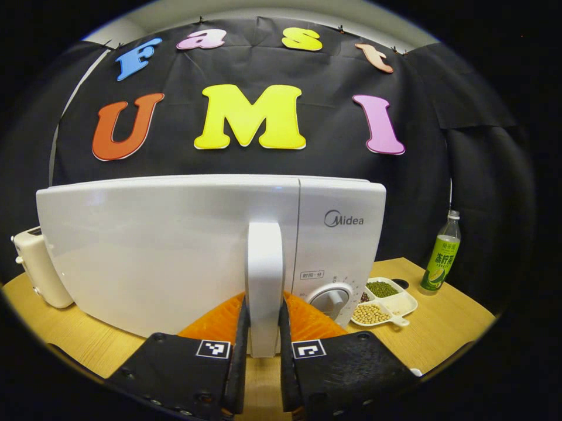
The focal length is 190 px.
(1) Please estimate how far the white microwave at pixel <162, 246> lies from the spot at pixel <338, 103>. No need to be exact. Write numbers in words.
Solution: seventy-four centimetres
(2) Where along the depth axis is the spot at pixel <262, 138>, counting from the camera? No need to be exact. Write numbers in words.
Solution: fifty-six centimetres
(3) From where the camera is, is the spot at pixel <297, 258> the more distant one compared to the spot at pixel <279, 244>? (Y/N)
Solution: Y
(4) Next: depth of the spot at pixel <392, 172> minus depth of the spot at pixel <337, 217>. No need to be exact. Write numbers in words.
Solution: forty-nine centimetres
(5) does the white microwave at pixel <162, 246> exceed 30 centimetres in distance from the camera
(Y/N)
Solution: N
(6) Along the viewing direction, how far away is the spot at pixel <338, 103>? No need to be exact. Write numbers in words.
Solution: fifty-eight centimetres
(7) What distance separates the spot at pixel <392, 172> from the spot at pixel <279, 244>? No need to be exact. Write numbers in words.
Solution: seventy centimetres
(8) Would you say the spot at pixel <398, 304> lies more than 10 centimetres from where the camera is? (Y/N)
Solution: Y
